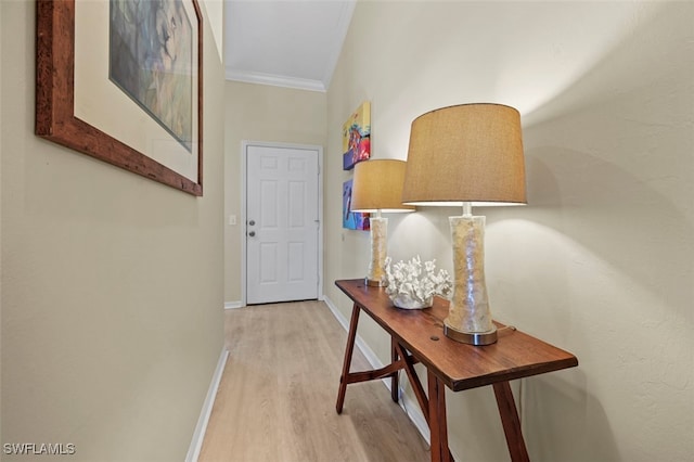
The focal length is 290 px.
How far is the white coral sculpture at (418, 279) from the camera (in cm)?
111.9
